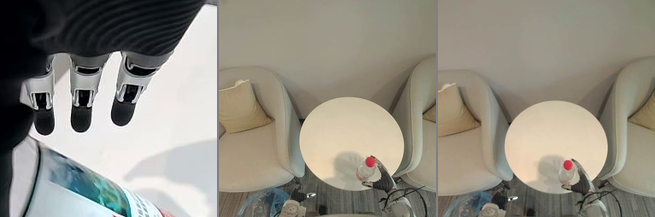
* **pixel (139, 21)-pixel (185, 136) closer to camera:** Pixel (139, 21)
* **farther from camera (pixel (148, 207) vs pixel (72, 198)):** Pixel (148, 207)
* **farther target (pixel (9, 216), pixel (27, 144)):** Pixel (27, 144)
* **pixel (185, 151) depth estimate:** 27cm
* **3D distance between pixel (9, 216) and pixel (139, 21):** 7cm
